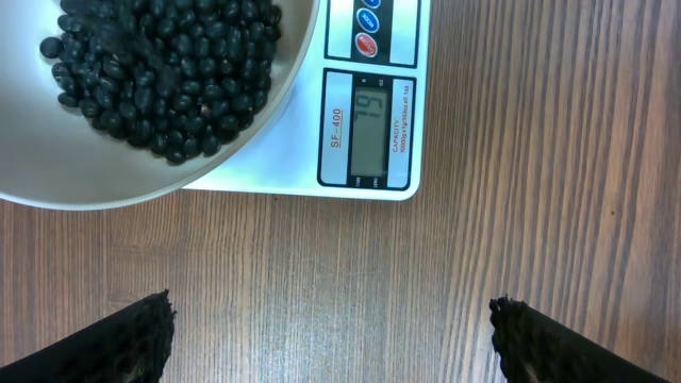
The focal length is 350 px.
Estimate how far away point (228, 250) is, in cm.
22.0
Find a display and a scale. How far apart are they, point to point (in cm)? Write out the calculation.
Display: pixel (367, 166), depth ≈ 20.3 cm
Scale: pixel (338, 150), depth ≈ 20.0 cm
Offset in the image plane ≈ 1.9 cm
Depth offset = 20.3 - 20.0 = 0.3 cm
Distance = √(offset in the image plane² + depth offset²) = √(1.9² + 0.3²) = 1.9 cm
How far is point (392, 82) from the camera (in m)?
0.203
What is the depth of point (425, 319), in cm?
22.5
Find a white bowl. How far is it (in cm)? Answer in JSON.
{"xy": [71, 169], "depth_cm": 14.9}
